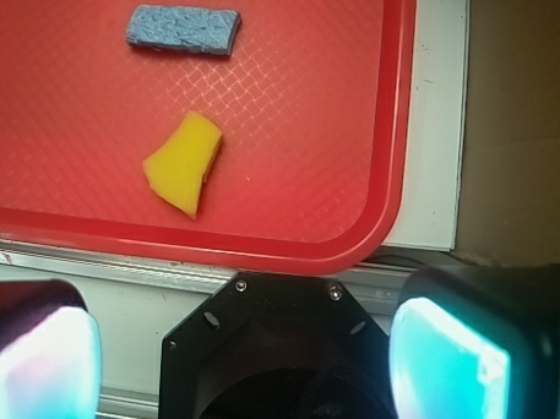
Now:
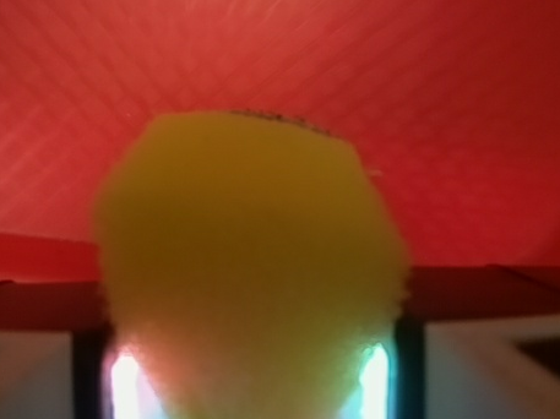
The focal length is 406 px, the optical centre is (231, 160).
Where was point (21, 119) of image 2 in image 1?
[73, 150]
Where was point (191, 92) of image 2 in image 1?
[156, 138]
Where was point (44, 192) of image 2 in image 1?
[78, 188]
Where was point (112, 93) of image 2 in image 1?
[118, 138]
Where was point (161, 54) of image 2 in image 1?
[143, 120]
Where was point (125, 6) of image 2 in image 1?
[128, 99]
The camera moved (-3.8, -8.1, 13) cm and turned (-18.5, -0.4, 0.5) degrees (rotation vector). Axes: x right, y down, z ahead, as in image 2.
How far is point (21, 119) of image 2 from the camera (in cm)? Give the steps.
Match in image 1: (73, 150)
Lens distortion: small
Without the rotation = (73, 150) rotated by (18.5, 0.4, -0.5) degrees = (66, 15)
Disparity in y = 15 - 119 = -104 px
Pixels from centre = 15 - 160 = -145 px
Depth = (focal length * move down - pixels from centre * move ahead) / disparity = (406 * (-8.1) - (-145) * 13) / (-104) = (-3288.6 - (-1885)) / (-104) = -1403.6 / (-104) = 13.5 cm
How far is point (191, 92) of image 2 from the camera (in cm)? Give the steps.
Match in image 1: (156, 138)
Lens distortion: small
Without the rotation = (156, 138) rotated by (18.5, 0.4, -0.5) degrees = (153, 0)
Disparity in y = 0 - 92 = -92 px
Pixels from centre = 0 - 160 = -160 px
Depth = (focal length * move down - pixels from centre * move ahead) / disparity = (406 * (-8.1) - (-160) * 13) / (-92) = (-3288.6 - (-2080)) / (-92) = -1208.6 / (-92) = 13.1 cm
